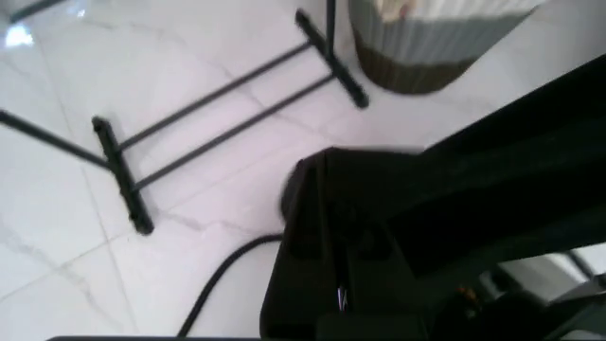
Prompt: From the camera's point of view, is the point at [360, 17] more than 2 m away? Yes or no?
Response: no

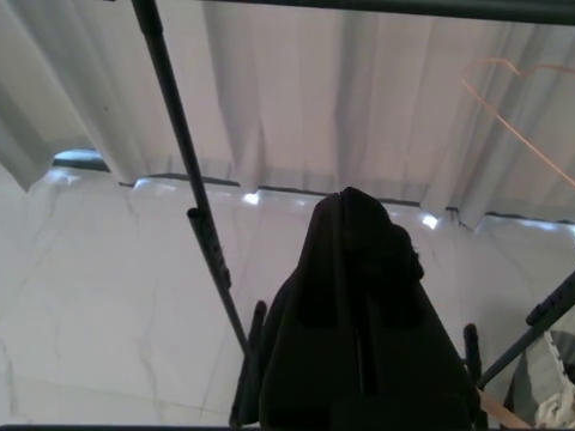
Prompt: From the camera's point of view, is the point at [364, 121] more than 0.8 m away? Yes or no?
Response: yes

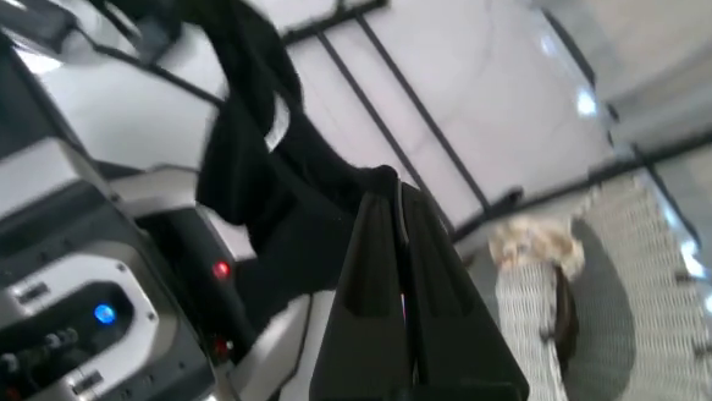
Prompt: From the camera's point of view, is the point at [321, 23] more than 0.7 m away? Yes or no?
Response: yes

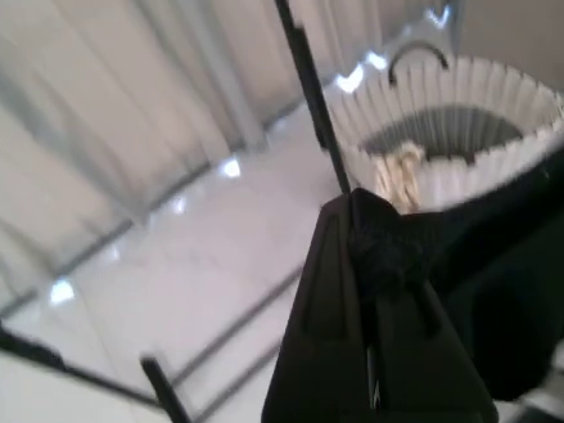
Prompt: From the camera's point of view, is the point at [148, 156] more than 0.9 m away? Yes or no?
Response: yes

